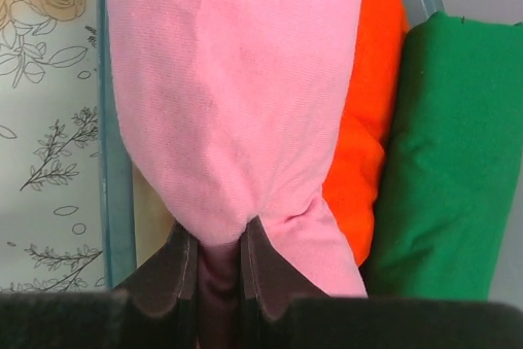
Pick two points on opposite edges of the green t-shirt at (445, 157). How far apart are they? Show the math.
Real size: about 8.1 cm
Edge pixels: (387, 147), (519, 171)
Apparent size = sqrt((519 - 387)^2 + (171 - 147)^2) = 134 px
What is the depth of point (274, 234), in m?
0.134
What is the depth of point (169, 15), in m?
0.105
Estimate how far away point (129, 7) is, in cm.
10.6
